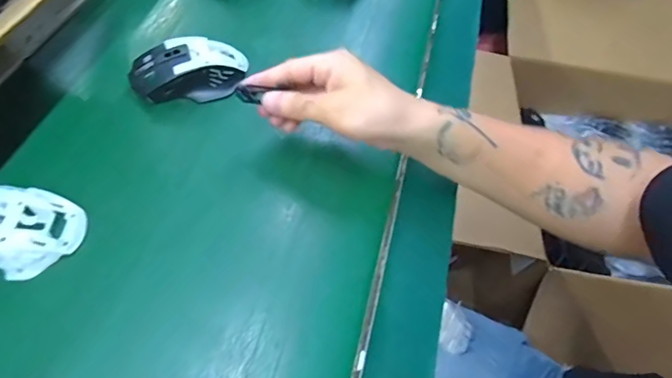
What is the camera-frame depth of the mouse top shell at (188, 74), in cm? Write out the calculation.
Edge pixels: (130, 69), (248, 69)
Actual size across the line of sight ≈ 11.9 cm
Size in the image = 248 − 130 = 118 px
Focal length ≈ 440 px
Distance from the camera = focal length × actual size ÷ size in the image = 440 × 11.9 ÷ 118 = 44.4 cm
